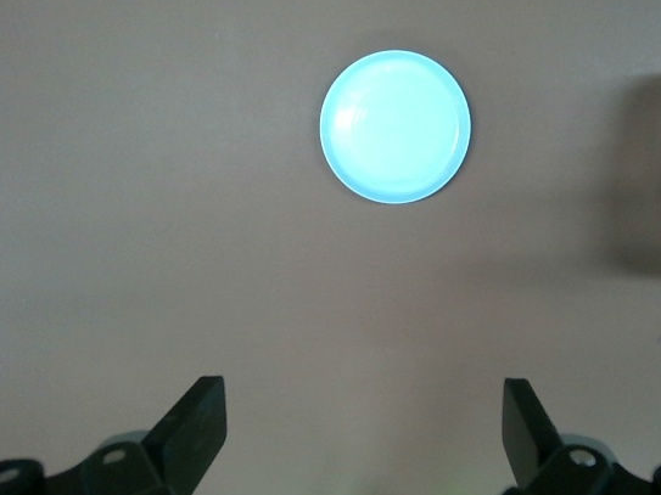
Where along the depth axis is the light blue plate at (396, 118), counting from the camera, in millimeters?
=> 587 millimeters
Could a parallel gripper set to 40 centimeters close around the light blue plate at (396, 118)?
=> yep
